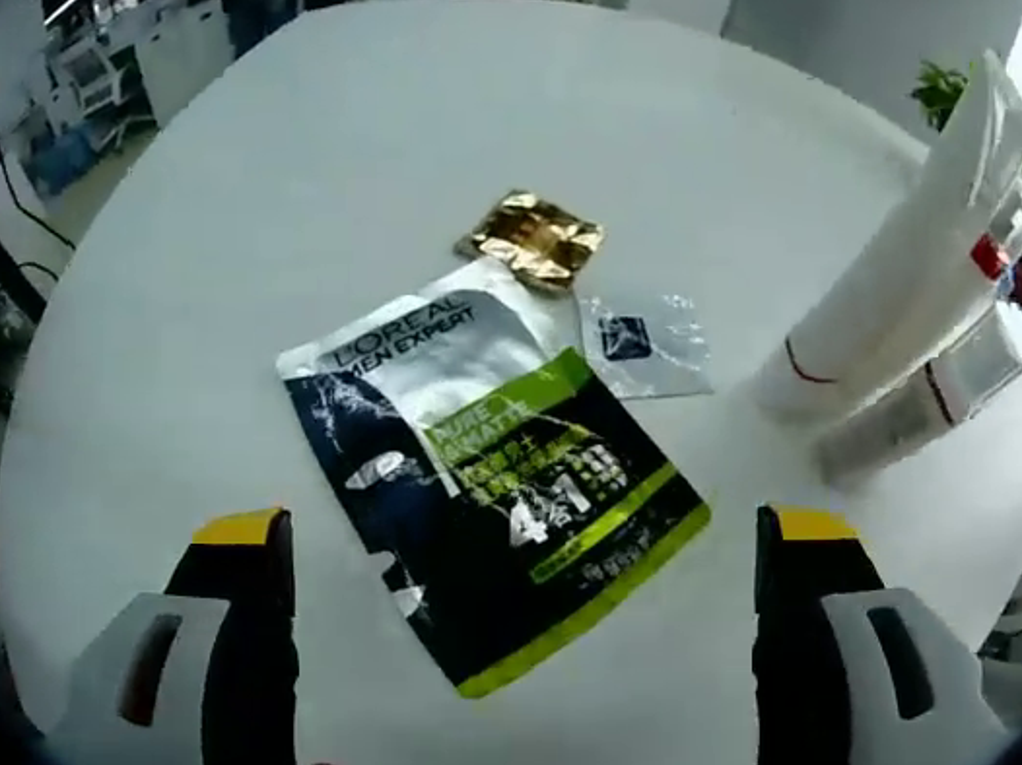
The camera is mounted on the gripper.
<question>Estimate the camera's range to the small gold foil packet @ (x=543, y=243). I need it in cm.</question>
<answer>Around 21.7 cm.</answer>
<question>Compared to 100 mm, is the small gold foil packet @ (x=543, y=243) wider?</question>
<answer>No.</answer>
